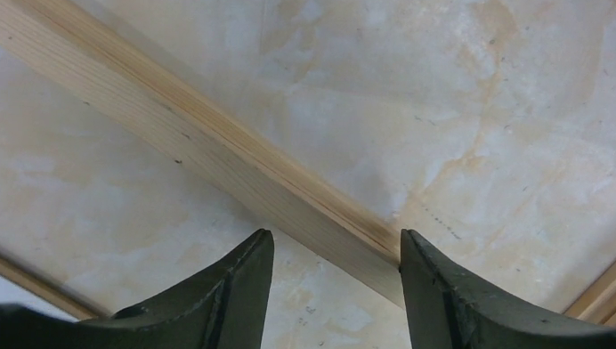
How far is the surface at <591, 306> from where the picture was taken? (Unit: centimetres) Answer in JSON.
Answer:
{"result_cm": 17.0}
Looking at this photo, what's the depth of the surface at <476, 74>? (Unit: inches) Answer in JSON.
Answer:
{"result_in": 5.7}
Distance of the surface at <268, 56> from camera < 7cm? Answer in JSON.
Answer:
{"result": false}
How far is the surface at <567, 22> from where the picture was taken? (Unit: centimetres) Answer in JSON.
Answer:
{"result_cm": 13.9}
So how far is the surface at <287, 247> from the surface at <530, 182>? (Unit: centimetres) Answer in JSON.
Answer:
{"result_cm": 10.6}
